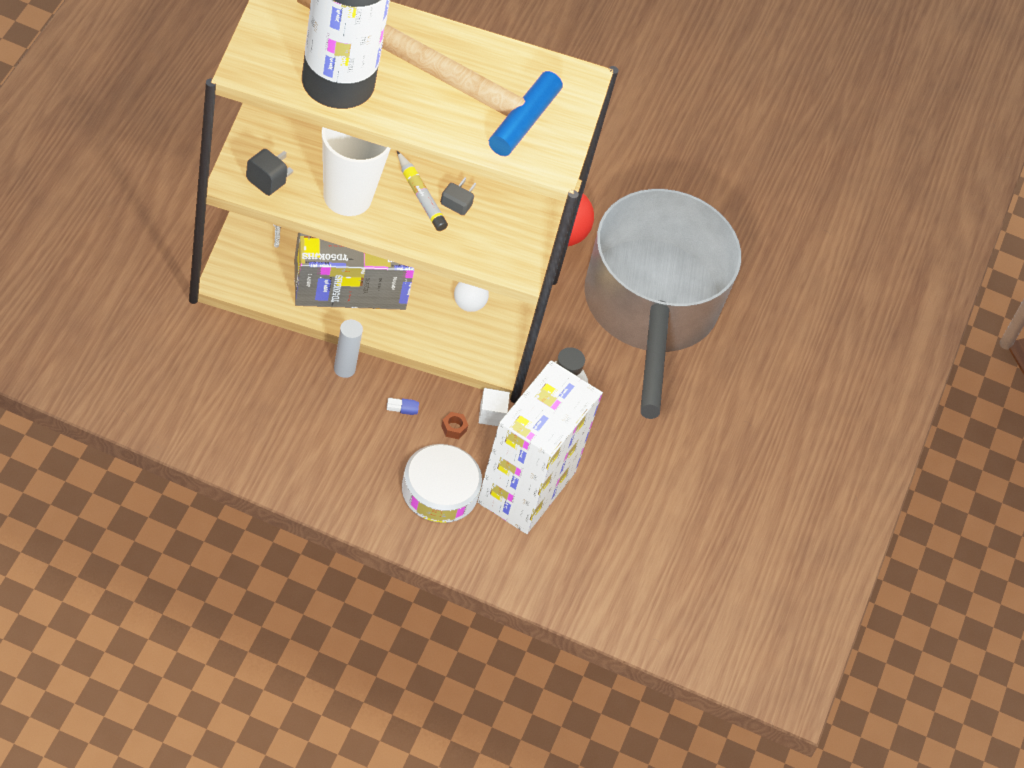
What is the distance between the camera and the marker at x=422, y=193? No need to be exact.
8 feet
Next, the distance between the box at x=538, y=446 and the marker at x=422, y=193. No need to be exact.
1 foot
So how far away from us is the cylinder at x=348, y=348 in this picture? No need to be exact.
9 feet
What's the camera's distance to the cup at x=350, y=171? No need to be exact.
8 feet
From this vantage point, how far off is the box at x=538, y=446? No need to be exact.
8 feet
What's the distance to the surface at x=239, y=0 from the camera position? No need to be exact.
10 feet
